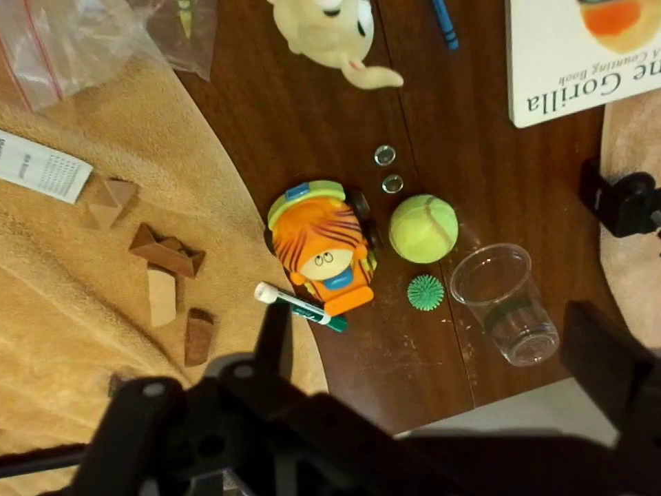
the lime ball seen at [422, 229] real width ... 6.1 cm
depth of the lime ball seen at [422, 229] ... 43.9 cm
